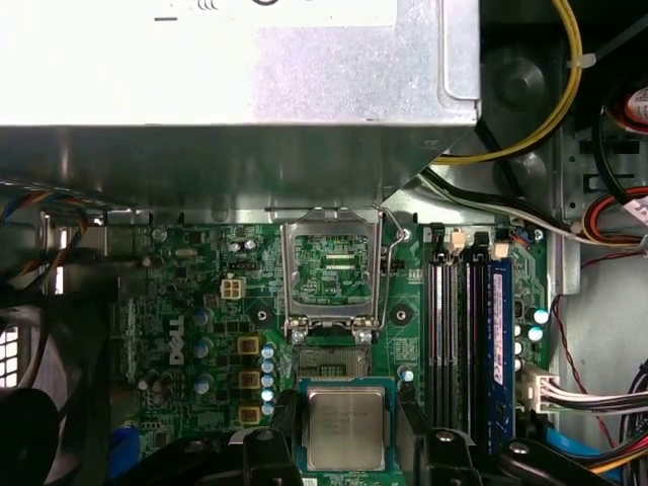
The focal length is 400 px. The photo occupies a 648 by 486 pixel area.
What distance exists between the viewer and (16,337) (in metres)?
0.150

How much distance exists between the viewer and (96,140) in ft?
0.282

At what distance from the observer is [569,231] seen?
0.671 ft

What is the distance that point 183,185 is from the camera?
14.7 cm

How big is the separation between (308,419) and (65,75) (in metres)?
0.131

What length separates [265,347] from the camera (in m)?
0.210

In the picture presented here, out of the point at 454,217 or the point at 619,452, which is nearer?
the point at 619,452

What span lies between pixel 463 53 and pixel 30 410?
15.3 centimetres

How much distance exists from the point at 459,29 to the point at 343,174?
0.186ft

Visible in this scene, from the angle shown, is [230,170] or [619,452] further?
[619,452]

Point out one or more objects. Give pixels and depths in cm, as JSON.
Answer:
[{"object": "bare sheet-metal power supply box", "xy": [234, 90], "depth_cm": 7.6}, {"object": "shiny metal load plate", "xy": [332, 268], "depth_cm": 21.7}, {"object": "cpu", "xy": [346, 429], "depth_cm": 15.1}, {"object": "dark socket", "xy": [330, 359], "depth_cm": 21.5}]

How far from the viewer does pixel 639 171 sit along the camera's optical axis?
8.73 inches

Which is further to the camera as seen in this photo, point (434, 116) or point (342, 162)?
point (342, 162)

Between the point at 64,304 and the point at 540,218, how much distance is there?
0.220 metres

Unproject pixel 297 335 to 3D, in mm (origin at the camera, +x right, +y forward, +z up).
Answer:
(-14, 214, -46)

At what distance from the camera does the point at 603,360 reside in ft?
0.759

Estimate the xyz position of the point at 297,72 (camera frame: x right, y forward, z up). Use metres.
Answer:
(-0.005, 0.076, 0.034)

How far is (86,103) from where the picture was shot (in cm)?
7.6
